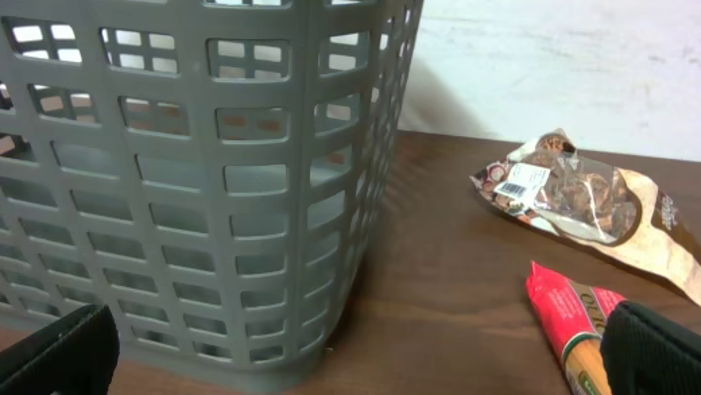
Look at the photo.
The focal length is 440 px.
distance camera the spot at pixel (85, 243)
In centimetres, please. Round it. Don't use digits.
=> Twenty centimetres
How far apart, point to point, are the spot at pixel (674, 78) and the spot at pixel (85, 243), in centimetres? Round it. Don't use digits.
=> Sixty-four centimetres
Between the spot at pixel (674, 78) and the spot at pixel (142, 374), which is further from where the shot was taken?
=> The spot at pixel (674, 78)
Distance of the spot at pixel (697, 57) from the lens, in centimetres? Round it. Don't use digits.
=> Fifty centimetres
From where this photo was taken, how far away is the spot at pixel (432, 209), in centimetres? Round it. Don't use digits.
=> Forty-five centimetres
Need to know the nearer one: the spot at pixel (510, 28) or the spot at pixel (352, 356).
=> The spot at pixel (352, 356)
